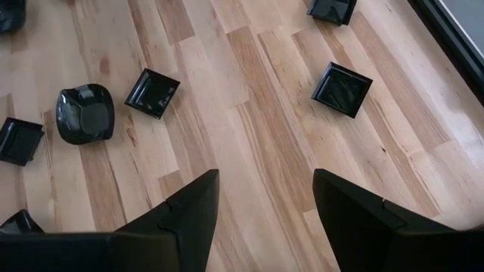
In terms of width, is the glossy black mini plate at pixel (x=343, y=86) larger than 4.9 centimetres?
Answer:
yes
If the robot picked up the square plate at pixel (x=20, y=132), which horizontal direction would it need to carry it to reach the glossy black mini plate at pixel (x=343, y=86)?
Answer:
right
